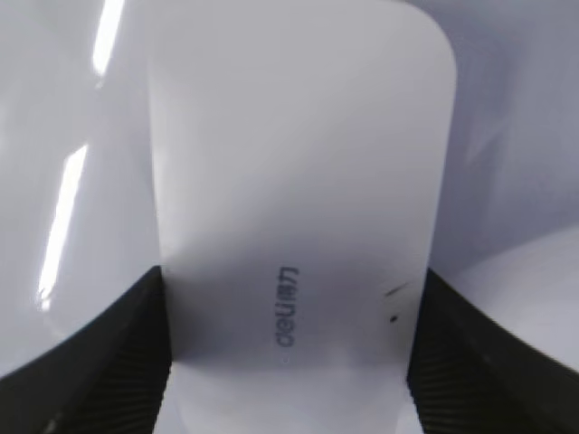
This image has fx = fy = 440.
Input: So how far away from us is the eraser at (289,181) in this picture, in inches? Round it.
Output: 3 in
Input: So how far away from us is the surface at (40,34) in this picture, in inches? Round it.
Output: 5 in
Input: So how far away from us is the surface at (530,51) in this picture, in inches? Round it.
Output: 4 in
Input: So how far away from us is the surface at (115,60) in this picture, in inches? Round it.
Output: 5 in
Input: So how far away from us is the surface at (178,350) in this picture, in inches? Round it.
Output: 4 in
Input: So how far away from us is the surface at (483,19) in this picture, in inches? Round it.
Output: 4 in
